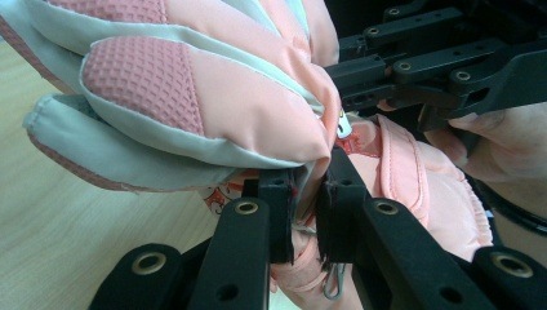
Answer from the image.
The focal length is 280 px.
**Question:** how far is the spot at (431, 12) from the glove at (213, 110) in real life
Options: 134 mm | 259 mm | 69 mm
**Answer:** 134 mm

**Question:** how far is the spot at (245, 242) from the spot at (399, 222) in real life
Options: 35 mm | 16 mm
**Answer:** 35 mm

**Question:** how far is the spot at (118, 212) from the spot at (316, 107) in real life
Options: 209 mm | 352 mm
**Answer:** 209 mm

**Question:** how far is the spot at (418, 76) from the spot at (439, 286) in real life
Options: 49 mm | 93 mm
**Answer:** 93 mm

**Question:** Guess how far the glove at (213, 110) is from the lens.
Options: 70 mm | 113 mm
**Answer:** 70 mm

